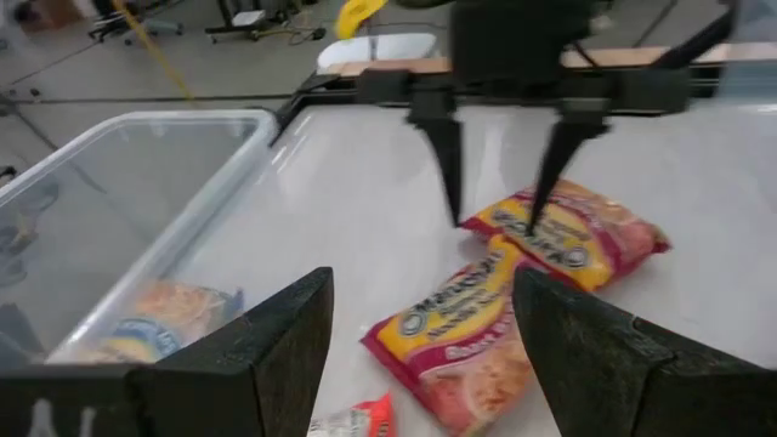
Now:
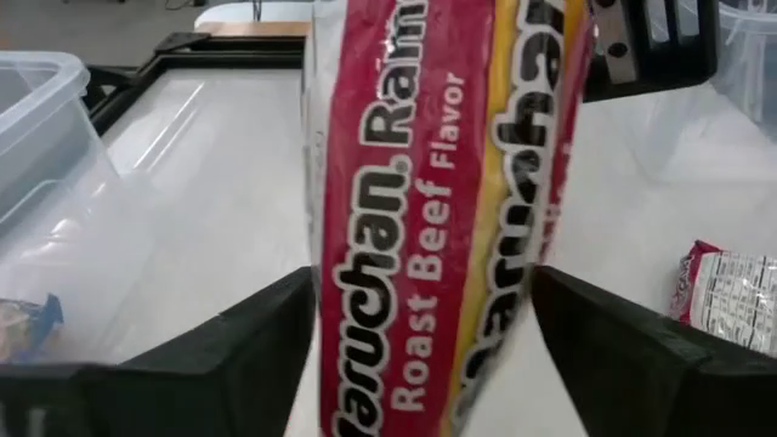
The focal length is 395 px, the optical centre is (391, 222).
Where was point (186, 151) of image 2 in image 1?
[323, 176]
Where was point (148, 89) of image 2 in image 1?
[292, 121]
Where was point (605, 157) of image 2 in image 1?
[728, 190]
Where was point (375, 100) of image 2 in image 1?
moved
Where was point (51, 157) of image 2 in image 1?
[250, 186]
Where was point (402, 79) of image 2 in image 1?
moved
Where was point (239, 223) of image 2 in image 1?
[367, 240]
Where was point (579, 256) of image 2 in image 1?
[692, 291]
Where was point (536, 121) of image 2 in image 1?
moved
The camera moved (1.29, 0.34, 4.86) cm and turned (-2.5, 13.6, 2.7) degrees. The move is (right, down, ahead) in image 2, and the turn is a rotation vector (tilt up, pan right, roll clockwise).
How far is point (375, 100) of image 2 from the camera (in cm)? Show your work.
Match in image 1: it moved, so can't triangulate
Depth ≈ 7.8 cm
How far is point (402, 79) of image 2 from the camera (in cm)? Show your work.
Match in image 1: it moved, so can't triangulate
Depth ≈ 7.6 cm
